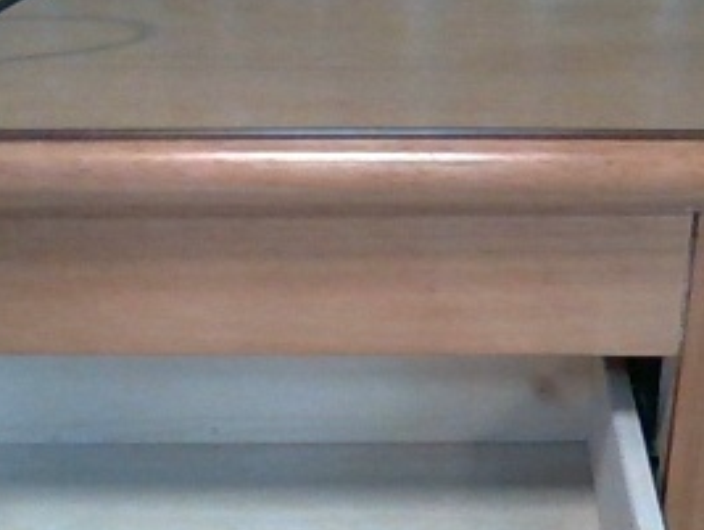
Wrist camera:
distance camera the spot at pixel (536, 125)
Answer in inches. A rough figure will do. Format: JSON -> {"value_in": 15}
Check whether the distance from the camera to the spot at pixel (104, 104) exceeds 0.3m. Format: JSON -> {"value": true}
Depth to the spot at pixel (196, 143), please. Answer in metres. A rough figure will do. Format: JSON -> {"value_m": 0.37}
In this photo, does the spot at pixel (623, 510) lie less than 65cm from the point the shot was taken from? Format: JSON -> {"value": true}
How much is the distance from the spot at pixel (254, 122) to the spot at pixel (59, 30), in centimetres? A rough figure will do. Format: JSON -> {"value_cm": 18}
